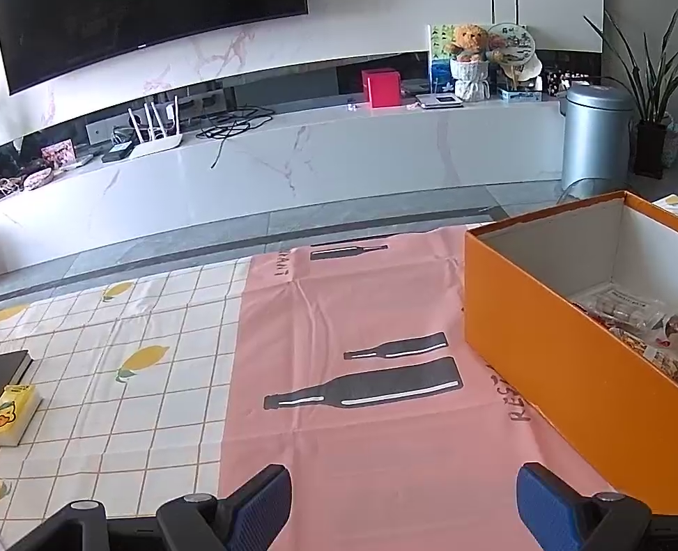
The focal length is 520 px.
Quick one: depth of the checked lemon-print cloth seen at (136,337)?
575 mm

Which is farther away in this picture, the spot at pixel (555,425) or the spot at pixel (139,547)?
The spot at pixel (555,425)

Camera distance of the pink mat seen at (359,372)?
467 mm

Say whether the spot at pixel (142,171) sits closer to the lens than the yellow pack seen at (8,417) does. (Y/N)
N

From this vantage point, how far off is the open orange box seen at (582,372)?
325 mm

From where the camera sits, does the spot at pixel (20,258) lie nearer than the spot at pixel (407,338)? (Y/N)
N

